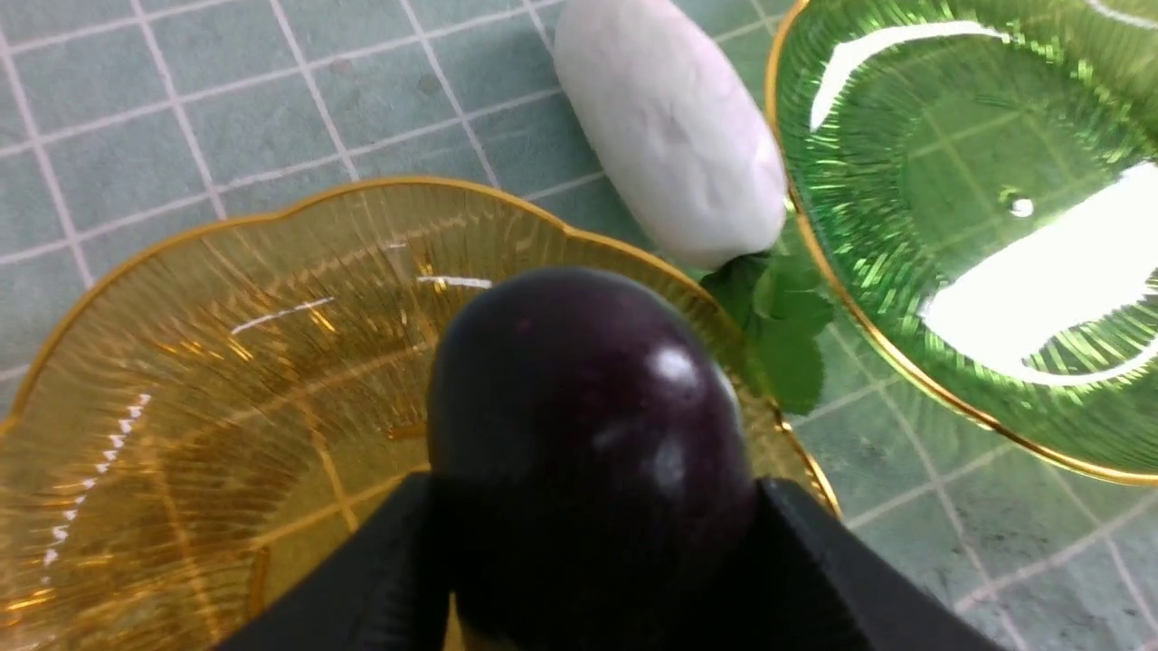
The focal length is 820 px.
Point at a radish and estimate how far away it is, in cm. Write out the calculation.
Position in the image: (677, 132)
Opposite edges: (601, 164), (742, 82)
Apparent span = √((742 - 601)² + (164 - 82)²) = 163 px
Real span ≈ 5.6 cm
Distance from the camera = focal length · real span / apparent span = 820 · 5.6 / 163 = 28.2 cm
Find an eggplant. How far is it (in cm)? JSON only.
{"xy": [593, 471], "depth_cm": 9.2}
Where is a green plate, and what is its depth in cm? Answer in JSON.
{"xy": [963, 109], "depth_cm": 36.9}
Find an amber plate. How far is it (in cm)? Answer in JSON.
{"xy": [211, 432], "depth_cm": 26.0}
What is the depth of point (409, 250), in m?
0.265
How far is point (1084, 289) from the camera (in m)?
0.346
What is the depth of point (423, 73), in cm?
32.7
